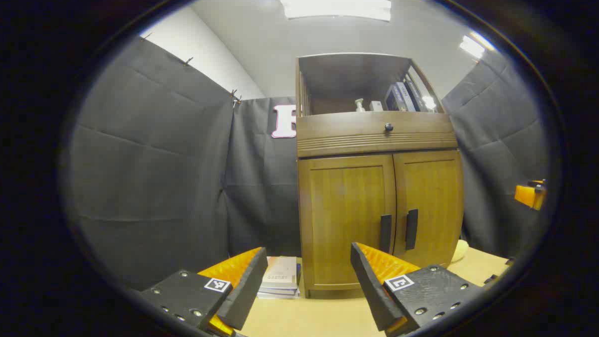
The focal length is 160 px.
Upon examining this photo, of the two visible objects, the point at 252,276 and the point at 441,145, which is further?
the point at 441,145

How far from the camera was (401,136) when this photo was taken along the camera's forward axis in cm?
21.4

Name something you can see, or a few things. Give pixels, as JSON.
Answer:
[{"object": "counter", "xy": [317, 322]}]

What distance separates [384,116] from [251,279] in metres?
0.281

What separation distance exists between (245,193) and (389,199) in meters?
0.536

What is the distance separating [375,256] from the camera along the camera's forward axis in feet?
0.334

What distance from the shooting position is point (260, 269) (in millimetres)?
107

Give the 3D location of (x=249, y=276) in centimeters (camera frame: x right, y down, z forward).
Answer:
(-3.4, 8.1, 8.0)

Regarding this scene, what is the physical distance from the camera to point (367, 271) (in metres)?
0.082

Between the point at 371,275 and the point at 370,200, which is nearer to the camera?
the point at 371,275

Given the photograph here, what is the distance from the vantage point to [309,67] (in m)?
0.336

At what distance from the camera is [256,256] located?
112 mm

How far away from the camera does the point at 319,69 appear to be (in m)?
0.342

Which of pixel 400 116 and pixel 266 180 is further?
pixel 266 180

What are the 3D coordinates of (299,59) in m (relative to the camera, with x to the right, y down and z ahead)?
(-0.004, -0.308, 0.313)

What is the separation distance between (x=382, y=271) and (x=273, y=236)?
607mm

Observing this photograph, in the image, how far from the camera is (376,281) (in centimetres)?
6.7
